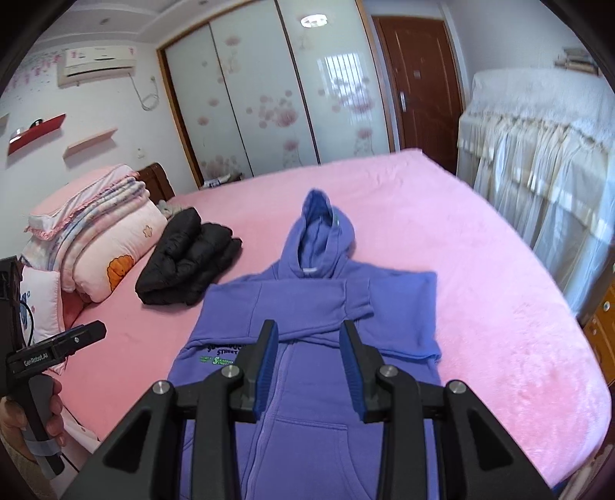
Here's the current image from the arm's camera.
The camera sees the point at column 283, row 314 at a depth of 0.5 meters.
The camera's distance to the point at column 468, row 197 comes out to 0.7 meters.
In this image, the depth of the point at column 483, row 241 is roughly 0.5 meters.
The range offset of the point at column 246, row 140 beyond the point at column 314, row 70 is 0.5 meters.
In camera coordinates, the point at column 235, row 159 has a depth of 2.2 meters.
